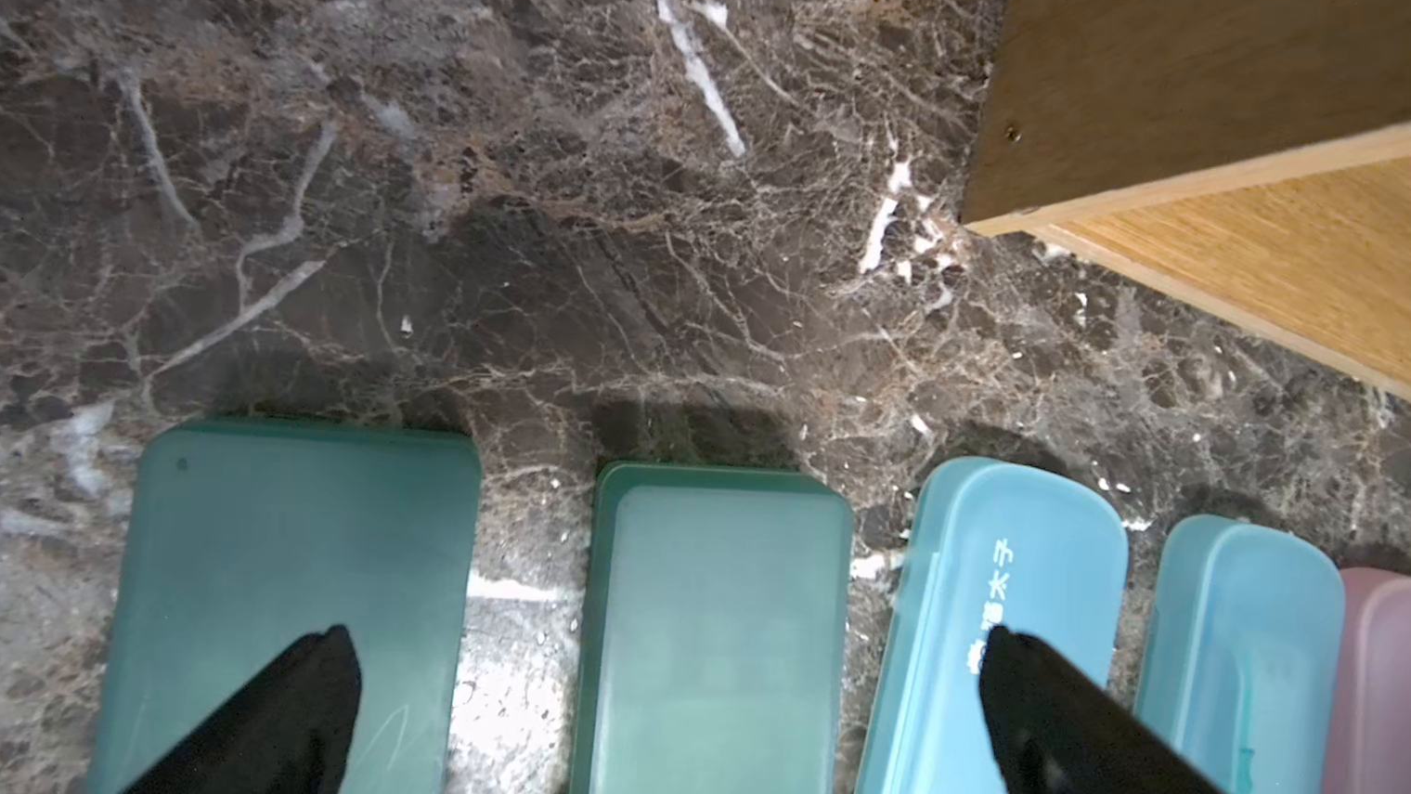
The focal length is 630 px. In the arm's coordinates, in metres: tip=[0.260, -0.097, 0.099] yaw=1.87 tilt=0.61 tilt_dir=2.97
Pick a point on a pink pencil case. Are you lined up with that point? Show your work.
Pink pencil case: pixel (1404, 730)
Spot straight below the gripper: (608, 547)
Gap right in the picture ≈ 0.348 m
Gap up in the picture ≈ -0.109 m
Picture right, in the arm's axes = (cos(yaw), sin(yaw)) = (cos(1.87), sin(1.87)) = (-0.295, 0.956)
Picture up, in the arm's axes = (-sin(yaw), cos(yaw)) = (-0.956, -0.295)
Move = gap right × picture right + gap up × picture up = 0.348 × (-0.295, 0.956) + (-0.109) × (-0.956, -0.295) = (0.002, 0.365) m
Target = tip + move = (0.260, -0.097) + (0.002, 0.365) = (0.262, 0.268) m
Length of the move = √(0.002² + 0.365²) = 0.365 m
Lined up (within 0.02 m)? 0.365 ≥ 0.02, so no
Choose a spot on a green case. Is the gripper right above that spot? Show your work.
Green case: pixel (297, 528)
Spot straight below the gripper: (608, 547)
Gap right in the picture ≈ -0.068 m
Gap up in the picture ≈ 0.010 m
Picture right, in the arm's axes = (cos(yaw), sin(yaw)) = (cos(1.87), sin(1.87)) = (-0.295, 0.956)
Picture up, in the arm's axes = (-sin(yaw), cos(yaw)) = (-0.956, -0.295)
Move = gap right × picture right + gap up × picture up = -0.068 × (-0.295, 0.956) + 0.010 × (-0.956, -0.295) = (0.011, -0.068) m
Target = tip + move = (0.260, -0.097) + (0.011, -0.068) = (0.271, -0.165) m
Length of the move = √(0.011² + (-0.068)²) = 0.069 m
Lined up (within 0.02 m)? 0.069 ≥ 0.02, so no
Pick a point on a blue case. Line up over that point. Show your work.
Blue case: pixel (1249, 594)
Spot straight below the gripper: (608, 547)
Gap right in the picture ≈ 0.230 m
Gap up in the picture ≈ -0.036 m
Picture right, in the arm's axes = (cos(yaw), sin(yaw)) = (cos(1.87), sin(1.87)) = (-0.295, 0.956)
Picture up, in the arm's axes = (-sin(yaw), cos(yaw)) = (-0.956, -0.295)
Move = gap right × picture right + gap up × picture up = 0.230 × (-0.295, 0.956) + (-0.036) × (-0.956, -0.295) = (-0.033, 0.230) m
Target = tip + move = (0.260, -0.097) + (-0.033, 0.230) = (0.227, 0.133) m
Length of the move = √((-0.033)² + 0.230²) = 0.232 m
Lined up before the move (within 0.02 m)? 0.232 ≥ 0.02, so no
